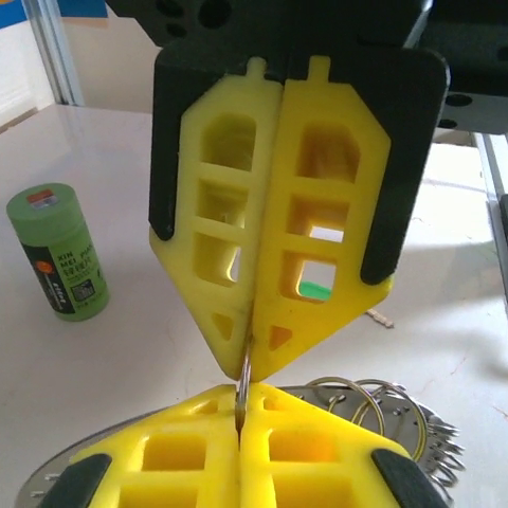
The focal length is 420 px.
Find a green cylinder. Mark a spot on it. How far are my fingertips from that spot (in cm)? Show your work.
Where the fingertips would meet: at (241, 408), depth ≈ 9.4 cm
Green cylinder: at (44, 214), depth ≈ 29.1 cm
Forward = object depth - fingertip depth = 29.1 - 9.4 = 19.7 cm
Right of the fingertips ≈ -13.5 cm
Down from the fingertips ≈ -6.2 cm
Distance = √(forward² + right² + down²) = √(19.7² + (-13.5)² + (-6.2)²) = 24.7 cm
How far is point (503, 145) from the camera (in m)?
0.57
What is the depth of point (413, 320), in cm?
33.8
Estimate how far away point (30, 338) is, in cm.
34.1
